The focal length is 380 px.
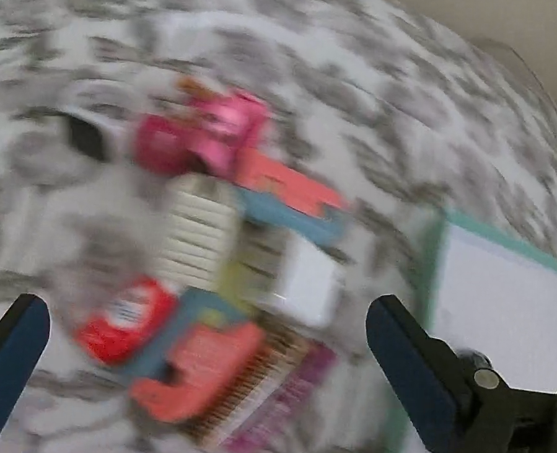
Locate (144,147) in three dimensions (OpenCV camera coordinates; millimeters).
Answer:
(-75, -44, 202)

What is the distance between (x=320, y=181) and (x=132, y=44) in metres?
0.175

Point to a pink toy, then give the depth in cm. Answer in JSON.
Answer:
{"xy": [207, 132], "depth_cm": 18.2}

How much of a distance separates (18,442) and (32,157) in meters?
0.177

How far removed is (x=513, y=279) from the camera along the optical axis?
0.914ft

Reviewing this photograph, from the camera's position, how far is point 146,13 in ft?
0.868

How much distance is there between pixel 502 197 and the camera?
1.009 feet

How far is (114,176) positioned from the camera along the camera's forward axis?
21.6cm

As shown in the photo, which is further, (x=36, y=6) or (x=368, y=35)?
(x=368, y=35)

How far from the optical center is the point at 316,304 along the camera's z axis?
0.201 metres

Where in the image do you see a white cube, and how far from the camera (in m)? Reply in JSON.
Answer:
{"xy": [309, 281], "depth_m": 0.198}

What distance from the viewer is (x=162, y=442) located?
177 millimetres

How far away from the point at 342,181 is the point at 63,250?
0.608ft

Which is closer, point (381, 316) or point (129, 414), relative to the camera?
point (381, 316)

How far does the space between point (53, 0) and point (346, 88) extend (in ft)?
0.876

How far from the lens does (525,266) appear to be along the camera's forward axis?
282 mm

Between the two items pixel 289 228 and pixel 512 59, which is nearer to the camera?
pixel 289 228

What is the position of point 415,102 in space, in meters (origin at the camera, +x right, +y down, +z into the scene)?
(0.125, -0.104, 0.310)

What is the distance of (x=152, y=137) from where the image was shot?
19.8 cm
